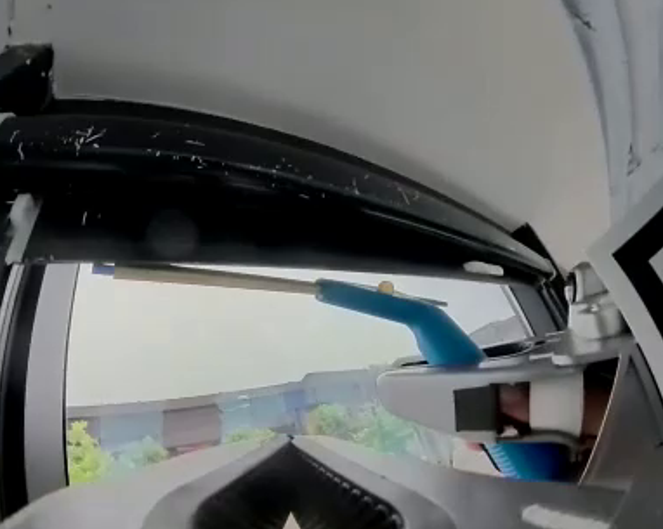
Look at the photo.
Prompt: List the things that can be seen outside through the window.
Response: Green plants and a row of blocky grey, bluish and reddish shapes

Prompt: Would you say the point at (438, 481) or the point at (141, 125) is farther from the camera?
Response: The point at (141, 125)

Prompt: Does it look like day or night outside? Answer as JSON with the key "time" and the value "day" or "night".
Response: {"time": "day"}

Prompt: Of the point at (450, 267) and the squeegee @ (420, 321), which has the smaller depth?
Response: The squeegee @ (420, 321)

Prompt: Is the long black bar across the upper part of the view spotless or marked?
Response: Marked with pale specks and scratches

Prompt: Which is the more faraway one, the point at (459, 274) or the point at (306, 181)?
Response: The point at (459, 274)

Prompt: Please estimate how far the point at (438, 481) lies from the squeegee @ (420, 321). Measure in inches. A rough figure will do.
Response: ~4 in

